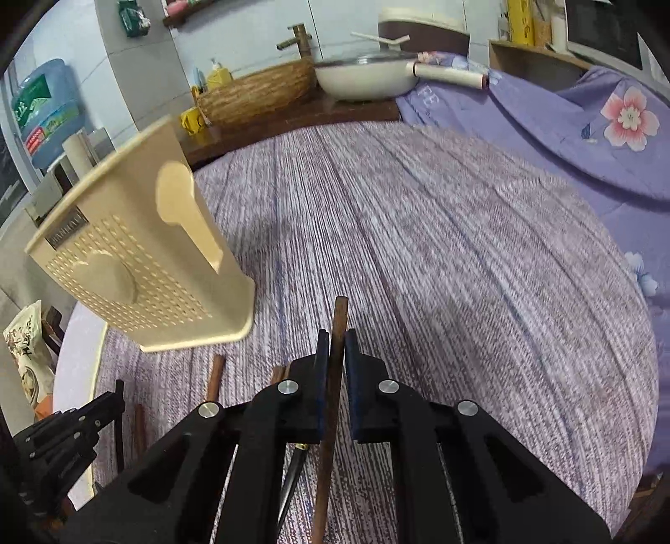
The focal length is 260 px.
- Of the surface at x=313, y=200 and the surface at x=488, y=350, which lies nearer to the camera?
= surface at x=488, y=350
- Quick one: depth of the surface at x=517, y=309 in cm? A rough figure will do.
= 15
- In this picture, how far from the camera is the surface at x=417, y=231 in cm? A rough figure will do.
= 22
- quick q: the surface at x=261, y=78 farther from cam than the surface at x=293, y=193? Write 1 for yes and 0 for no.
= 1
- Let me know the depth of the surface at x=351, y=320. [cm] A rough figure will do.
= 18
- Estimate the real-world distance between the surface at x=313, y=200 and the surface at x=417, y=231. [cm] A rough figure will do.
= 13
